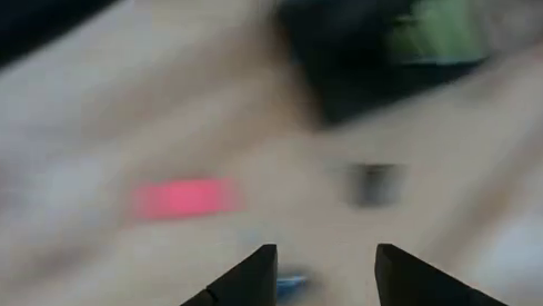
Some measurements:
- If the photo were rotated 180 degrees, would the eraser be to the right or left of the clip?
- Right.
- If something is placed just right of the clip in the picture, is it on the side of the clip that faces the eraser?
- No.
